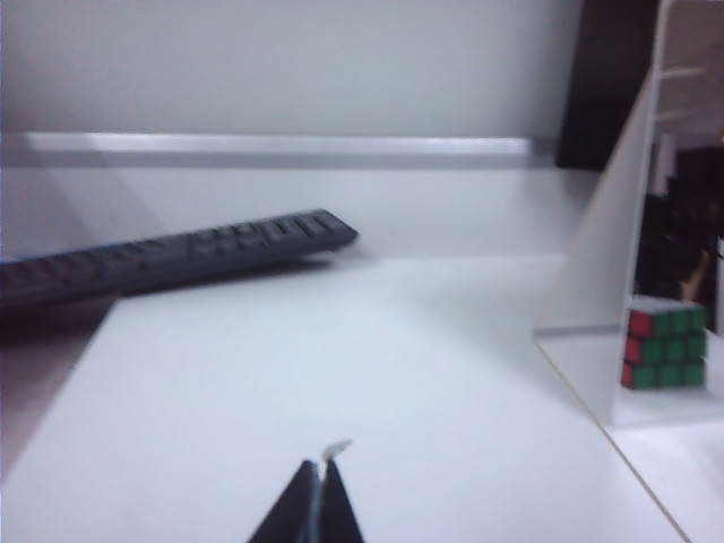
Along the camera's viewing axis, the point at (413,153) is 22.7 in out.
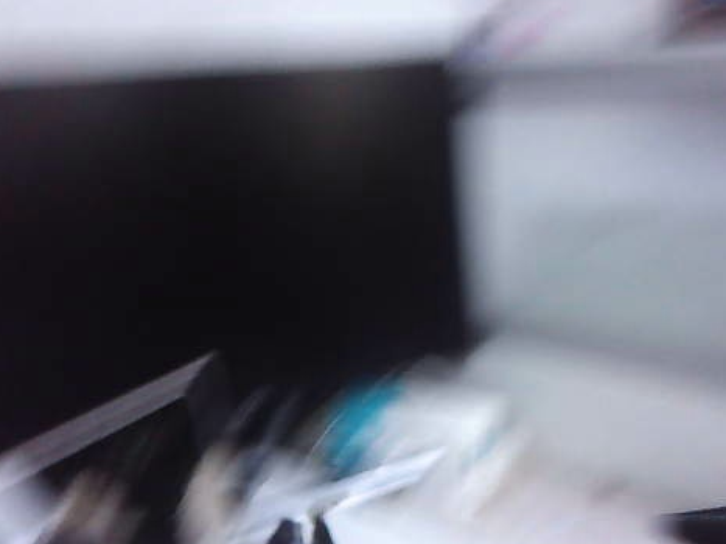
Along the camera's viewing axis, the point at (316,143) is 25.0 in out.
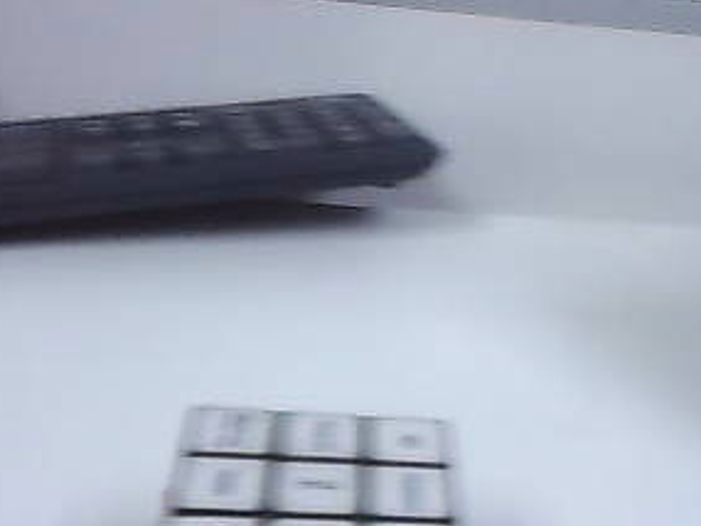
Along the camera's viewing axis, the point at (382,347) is 15.7 in out.
